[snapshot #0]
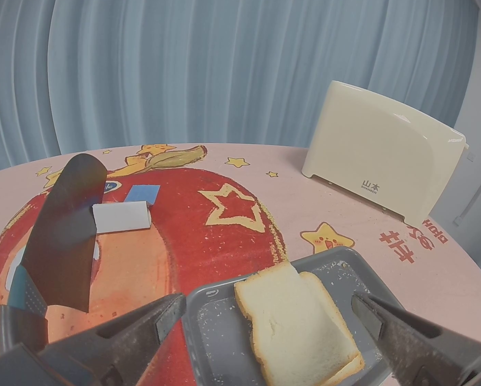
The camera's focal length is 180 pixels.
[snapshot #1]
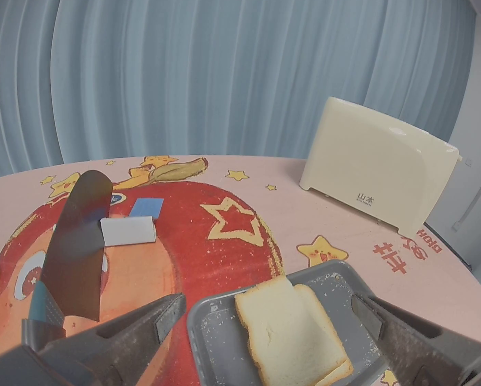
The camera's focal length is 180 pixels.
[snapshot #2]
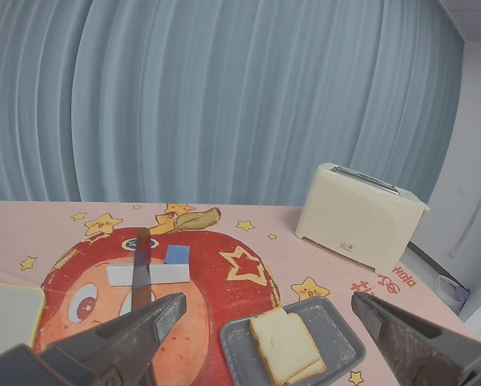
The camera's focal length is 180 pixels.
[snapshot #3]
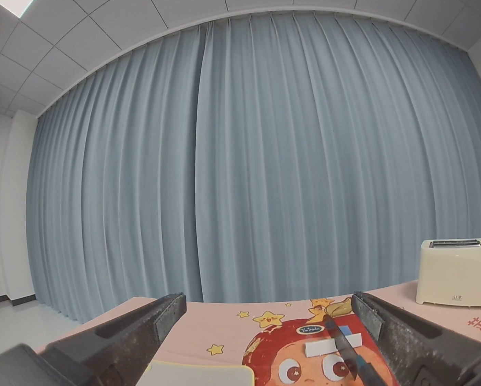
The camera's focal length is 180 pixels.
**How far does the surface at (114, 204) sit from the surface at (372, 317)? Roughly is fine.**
Straight-line distance, the surface at (372, 317) to the surface at (114, 204): 64in.

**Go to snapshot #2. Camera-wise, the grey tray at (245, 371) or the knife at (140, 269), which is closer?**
In the depth comparison of the grey tray at (245, 371) and the knife at (140, 269), the closer one is the grey tray.

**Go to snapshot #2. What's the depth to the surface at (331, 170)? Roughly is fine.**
The surface at (331, 170) has a depth from the camera of 12in.

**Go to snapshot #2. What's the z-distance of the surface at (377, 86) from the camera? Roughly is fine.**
From where the picture was taken, the surface at (377, 86) is about 34in away.

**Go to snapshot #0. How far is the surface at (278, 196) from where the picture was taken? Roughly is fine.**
The camera sees the surface at (278, 196) at a depth of 9in.

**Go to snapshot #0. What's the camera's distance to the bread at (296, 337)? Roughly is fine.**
The range from the camera to the bread at (296, 337) is 3in.

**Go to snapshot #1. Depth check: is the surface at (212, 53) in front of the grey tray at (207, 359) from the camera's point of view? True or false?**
false

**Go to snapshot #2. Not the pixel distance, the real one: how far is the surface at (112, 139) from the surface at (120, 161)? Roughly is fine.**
The 3D distance between the surface at (112, 139) and the surface at (120, 161) comes to 4in.

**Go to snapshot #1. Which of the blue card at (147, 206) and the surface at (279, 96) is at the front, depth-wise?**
Out of the blue card at (147, 206) and the surface at (279, 96), closest to the camera is the blue card at (147, 206).

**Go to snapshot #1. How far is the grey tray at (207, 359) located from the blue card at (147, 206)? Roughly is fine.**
The distance of the grey tray at (207, 359) from the blue card at (147, 206) is about 7in.

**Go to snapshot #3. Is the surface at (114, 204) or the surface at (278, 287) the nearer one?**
The surface at (114, 204) and the surface at (278, 287) differ in depth, and the closer of them is the surface at (278, 287).

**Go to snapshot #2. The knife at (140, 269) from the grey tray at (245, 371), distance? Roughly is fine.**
Measured point to point, the knife at (140, 269) and the grey tray at (245, 371) are 6in apart.

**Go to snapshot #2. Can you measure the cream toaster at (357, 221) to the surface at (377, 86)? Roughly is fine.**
A straight line from the cream toaster at (357, 221) to the surface at (377, 86) would be 46in long.

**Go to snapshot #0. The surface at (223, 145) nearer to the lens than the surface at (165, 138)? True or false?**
true

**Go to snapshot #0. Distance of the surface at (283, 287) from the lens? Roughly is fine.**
The depth of the surface at (283, 287) is 4in.

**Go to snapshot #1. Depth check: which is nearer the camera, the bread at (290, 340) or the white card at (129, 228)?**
Out of the bread at (290, 340) and the white card at (129, 228), closest to the camera is the bread.

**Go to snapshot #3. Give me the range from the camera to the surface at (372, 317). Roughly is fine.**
The camera sees the surface at (372, 317) at a depth of 2in.

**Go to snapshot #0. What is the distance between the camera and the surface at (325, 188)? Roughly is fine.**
Looking through the camera, the surface at (325, 188) is about 10in away.

